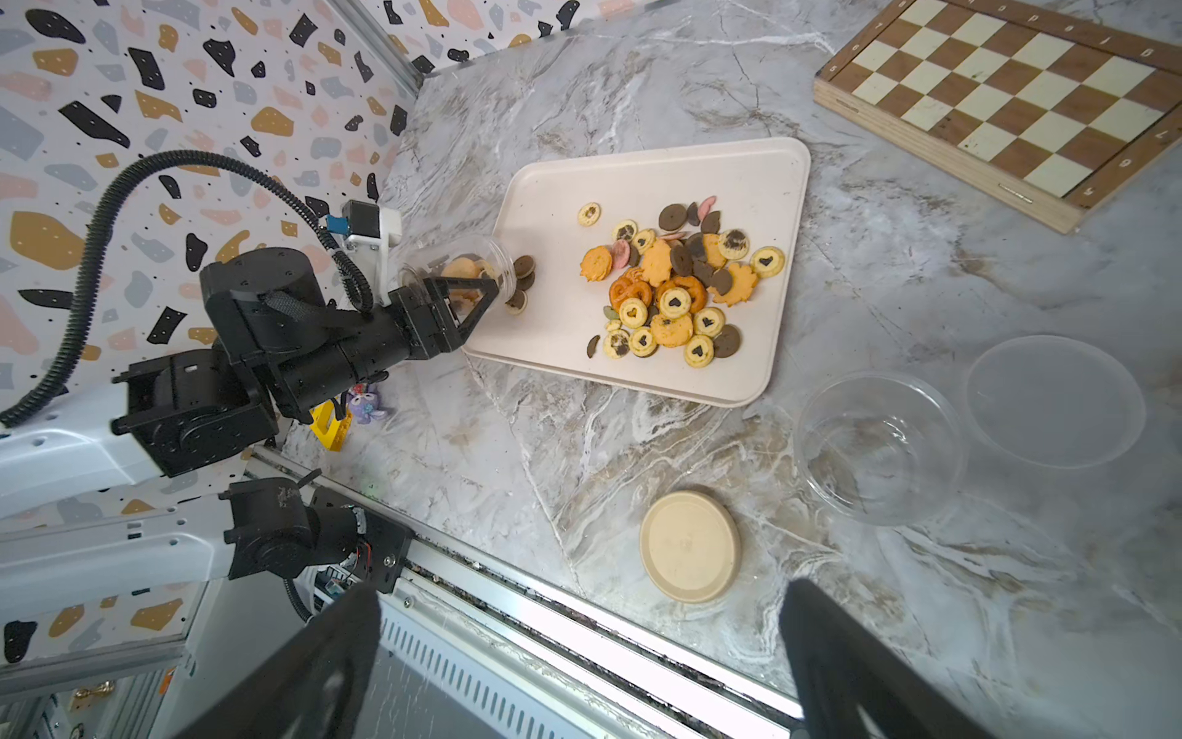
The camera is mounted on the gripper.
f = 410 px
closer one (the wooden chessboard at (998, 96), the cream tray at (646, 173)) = the wooden chessboard
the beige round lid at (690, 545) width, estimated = 8.4 cm
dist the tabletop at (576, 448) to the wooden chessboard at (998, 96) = 44.8 cm
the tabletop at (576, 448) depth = 43.4 cm
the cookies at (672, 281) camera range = 42.0 cm
